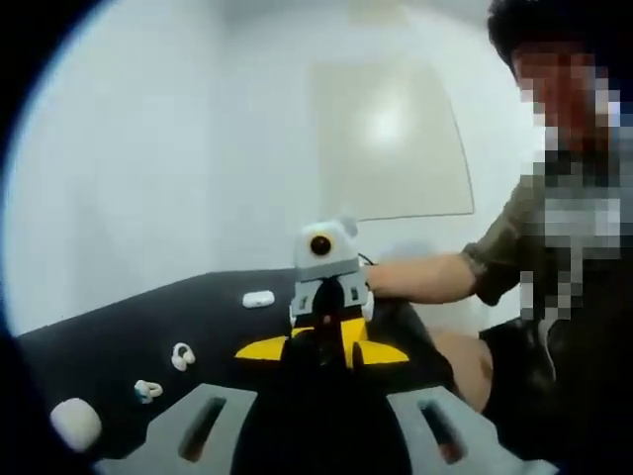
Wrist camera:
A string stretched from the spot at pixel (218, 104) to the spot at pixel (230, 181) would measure 42.4 cm.
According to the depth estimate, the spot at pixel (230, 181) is 75.7 cm from the camera.
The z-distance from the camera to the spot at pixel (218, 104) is 73.4 cm.
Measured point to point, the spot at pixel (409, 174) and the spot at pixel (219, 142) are 78.3 cm apart.
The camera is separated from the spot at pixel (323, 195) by 71.4 cm.
